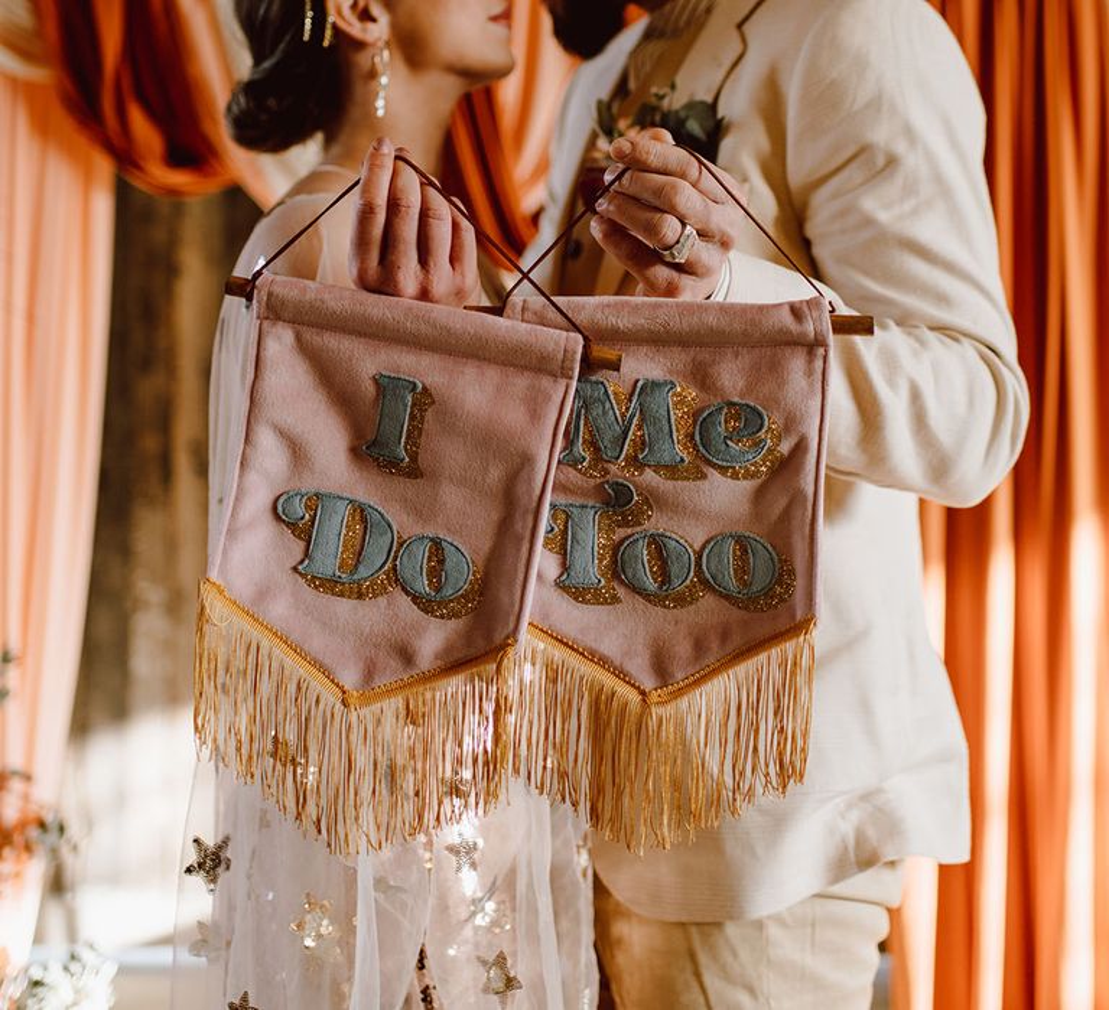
Q: Estimate the dangling earring @ (380, 78)'s real width, not how big it looks in the image. I need it in millimeters. Roughly is fine.
A: 10 mm
Q: What does the dangling earring @ (380, 78) measure lengthwise?
a) 57 mm
b) 35 mm
A: a
